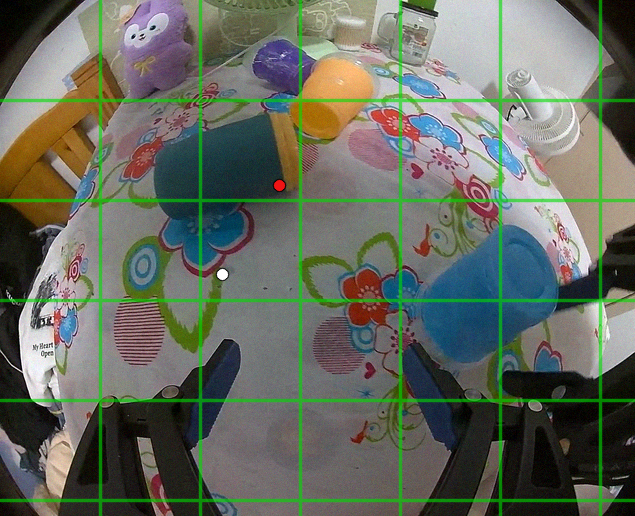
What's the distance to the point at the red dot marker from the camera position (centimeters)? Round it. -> 16
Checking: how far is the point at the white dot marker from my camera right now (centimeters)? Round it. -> 17
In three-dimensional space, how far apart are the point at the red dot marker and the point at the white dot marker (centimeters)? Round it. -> 8
